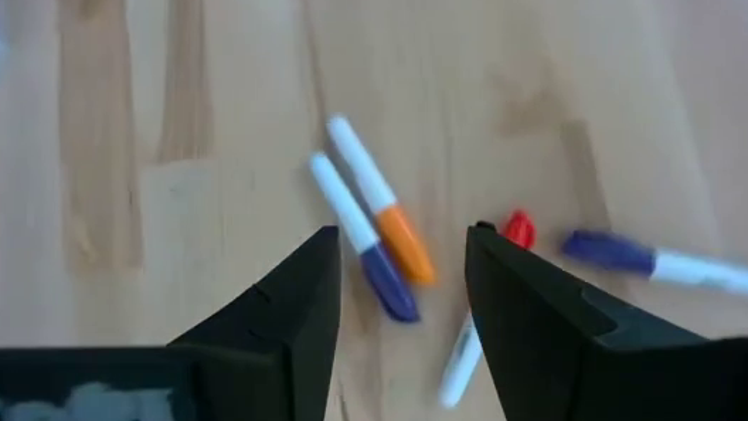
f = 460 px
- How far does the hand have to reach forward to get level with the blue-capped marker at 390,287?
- 7.5 cm
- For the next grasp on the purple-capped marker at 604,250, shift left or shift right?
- right
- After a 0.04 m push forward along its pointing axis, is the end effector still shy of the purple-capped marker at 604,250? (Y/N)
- Y
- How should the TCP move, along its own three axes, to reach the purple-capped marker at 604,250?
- right by 8.8 cm, down by 4.3 cm, forward by 7.3 cm
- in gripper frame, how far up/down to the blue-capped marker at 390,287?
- down by 6.2 cm
